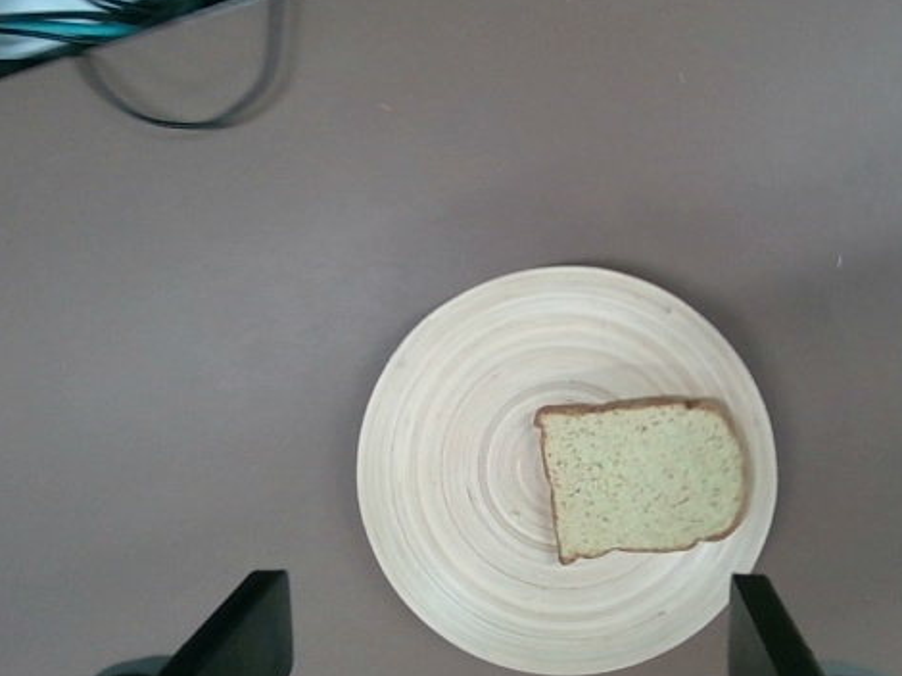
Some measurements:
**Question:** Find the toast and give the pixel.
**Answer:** (643, 481)

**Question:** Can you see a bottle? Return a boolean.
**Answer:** false

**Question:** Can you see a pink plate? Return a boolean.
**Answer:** false

